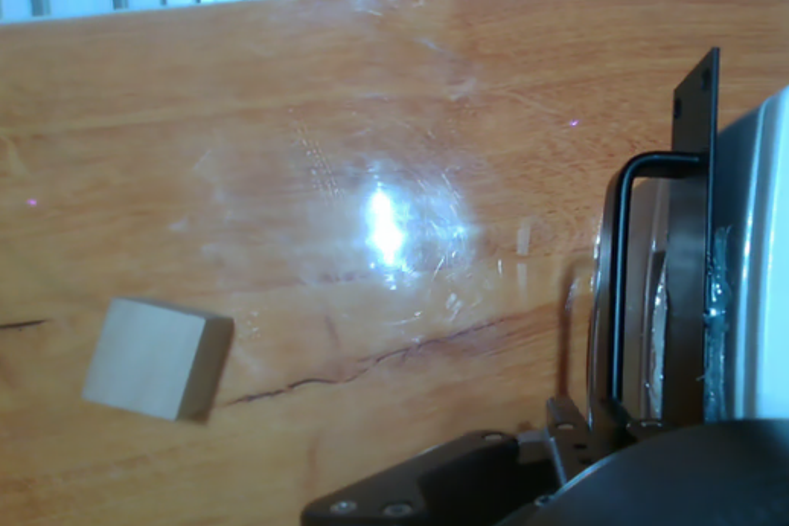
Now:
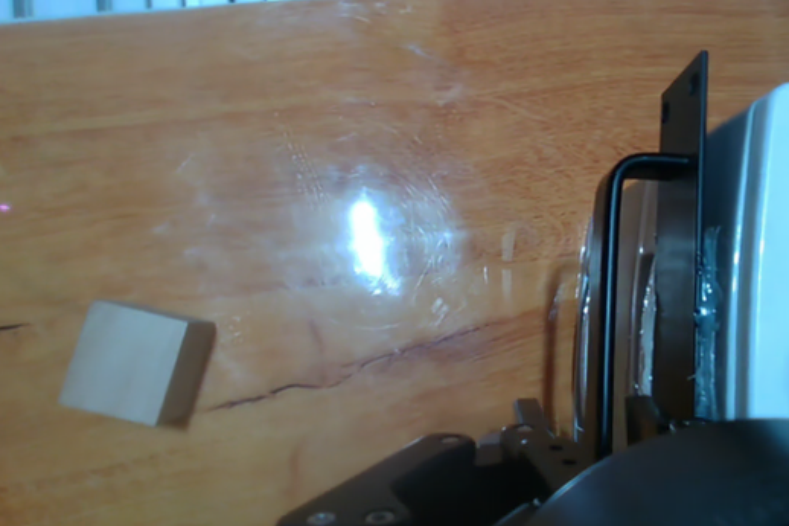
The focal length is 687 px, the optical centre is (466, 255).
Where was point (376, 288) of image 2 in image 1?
[392, 284]
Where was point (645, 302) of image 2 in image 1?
[656, 300]
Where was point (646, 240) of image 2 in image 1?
[658, 236]
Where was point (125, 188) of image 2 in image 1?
[144, 185]
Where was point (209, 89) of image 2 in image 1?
[224, 86]
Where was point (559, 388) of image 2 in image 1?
[574, 383]
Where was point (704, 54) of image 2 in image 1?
[715, 50]
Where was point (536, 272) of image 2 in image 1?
[550, 266]
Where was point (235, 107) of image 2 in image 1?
[250, 104]
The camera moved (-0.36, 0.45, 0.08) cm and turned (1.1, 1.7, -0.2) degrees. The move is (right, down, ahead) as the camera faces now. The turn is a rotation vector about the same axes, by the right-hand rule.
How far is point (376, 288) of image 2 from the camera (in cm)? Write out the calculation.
Match in image 1: (392, 284)
Lens distortion: small
Without the rotation = (392, 284) rotated by (-1.1, -1.7, 0.2) degrees = (371, 297)
Disparity in y = 297 - 288 = 9 px, too small to triangulate
Depth by eye ≈ 38.5 cm
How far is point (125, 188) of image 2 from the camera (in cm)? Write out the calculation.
Match in image 1: (144, 185)
Lens distortion: small
Without the rotation = (144, 185) rotated by (-1.1, -1.7, 0.2) degrees = (120, 196)
Disparity in y = 196 - 188 = 8 px, too small to triangulate
Depth by eye ≈ 37.8 cm
